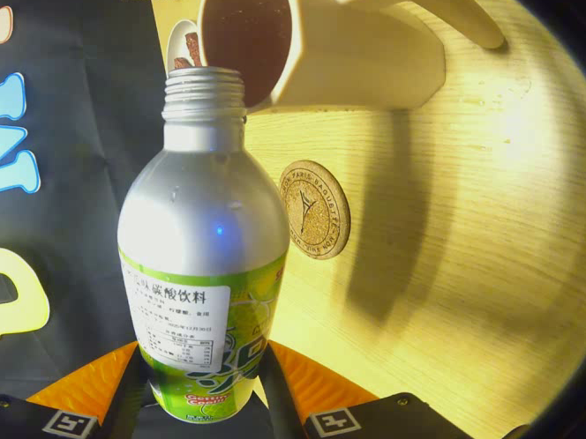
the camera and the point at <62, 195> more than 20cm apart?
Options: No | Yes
Yes
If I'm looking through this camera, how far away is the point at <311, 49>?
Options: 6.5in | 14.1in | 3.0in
3.0in
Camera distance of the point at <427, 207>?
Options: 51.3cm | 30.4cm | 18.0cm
18.0cm
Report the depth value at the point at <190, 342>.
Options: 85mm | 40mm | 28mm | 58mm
85mm
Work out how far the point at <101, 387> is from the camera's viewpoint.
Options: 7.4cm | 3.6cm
7.4cm
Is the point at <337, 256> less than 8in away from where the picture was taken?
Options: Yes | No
No
